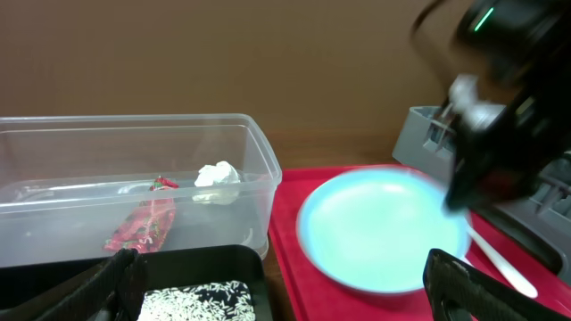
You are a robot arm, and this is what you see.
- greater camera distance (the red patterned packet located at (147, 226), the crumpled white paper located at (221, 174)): the crumpled white paper
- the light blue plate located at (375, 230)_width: 8 inches
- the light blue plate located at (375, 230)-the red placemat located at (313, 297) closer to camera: the red placemat
